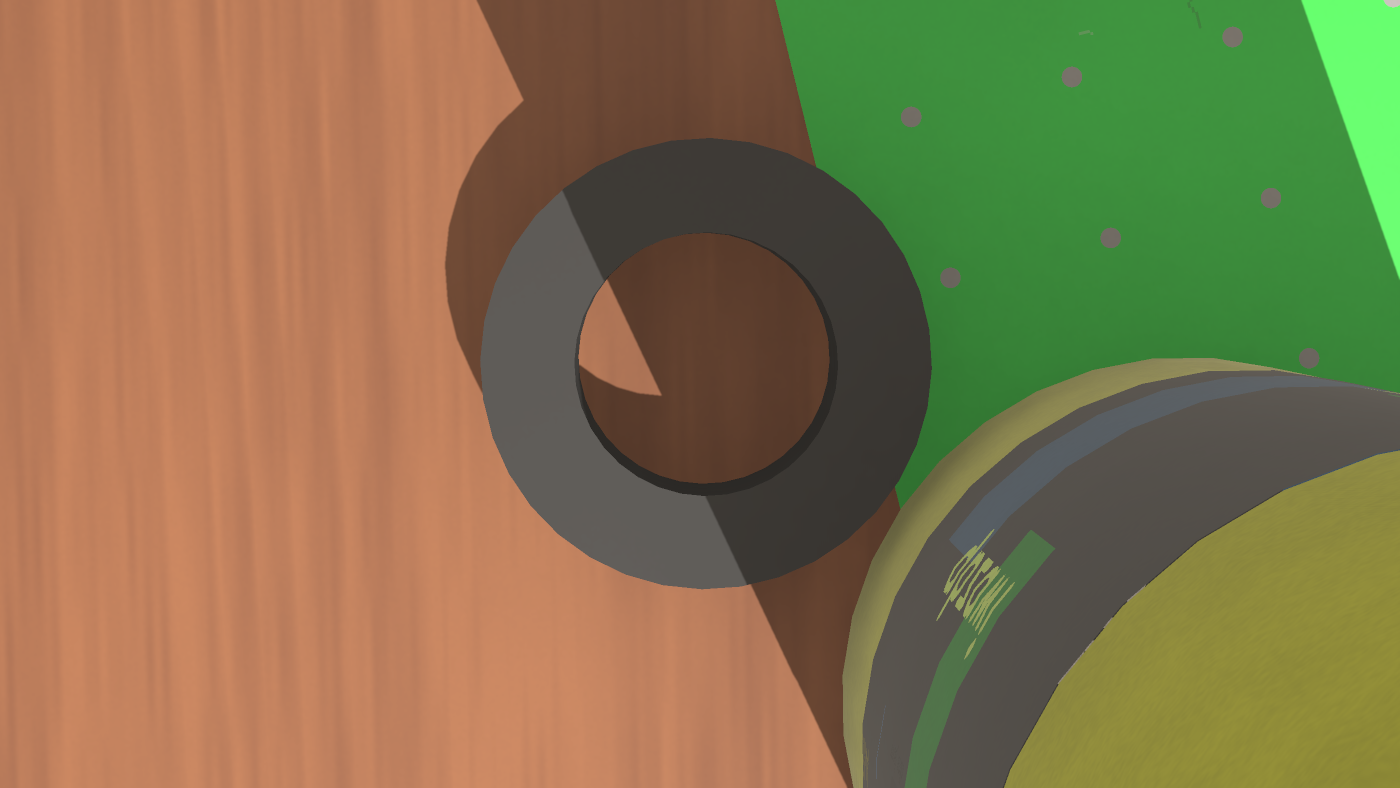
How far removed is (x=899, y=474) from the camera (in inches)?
14.59

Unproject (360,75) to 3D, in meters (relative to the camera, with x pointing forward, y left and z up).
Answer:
(0.387, 0.043, 0.040)

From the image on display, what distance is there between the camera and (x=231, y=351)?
388mm

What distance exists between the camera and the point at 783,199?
0.369m

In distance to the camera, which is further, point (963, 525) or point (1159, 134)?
point (1159, 134)

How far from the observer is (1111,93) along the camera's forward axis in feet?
1.272

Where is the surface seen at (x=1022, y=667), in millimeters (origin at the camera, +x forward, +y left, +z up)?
(252, -27, -23)

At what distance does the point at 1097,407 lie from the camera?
34.2cm

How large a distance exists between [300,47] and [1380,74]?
0.137m

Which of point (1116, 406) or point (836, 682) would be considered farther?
point (836, 682)

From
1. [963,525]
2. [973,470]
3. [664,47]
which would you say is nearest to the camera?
[963,525]

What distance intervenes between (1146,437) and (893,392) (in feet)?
0.243

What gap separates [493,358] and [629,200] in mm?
25

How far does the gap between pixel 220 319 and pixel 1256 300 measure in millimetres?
132

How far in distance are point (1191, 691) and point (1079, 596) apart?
0.173ft

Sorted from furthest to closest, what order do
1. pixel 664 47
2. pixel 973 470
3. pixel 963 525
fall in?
1. pixel 664 47
2. pixel 973 470
3. pixel 963 525

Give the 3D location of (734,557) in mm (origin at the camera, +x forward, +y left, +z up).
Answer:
(371, -4, -20)

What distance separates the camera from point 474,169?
1.272 ft

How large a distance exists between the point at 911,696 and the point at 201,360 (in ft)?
0.403

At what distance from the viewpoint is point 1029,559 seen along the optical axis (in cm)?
28.3

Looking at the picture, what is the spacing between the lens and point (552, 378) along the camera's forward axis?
370mm

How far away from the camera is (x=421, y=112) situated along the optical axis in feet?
1.270

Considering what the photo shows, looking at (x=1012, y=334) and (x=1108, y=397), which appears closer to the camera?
(x=1108, y=397)
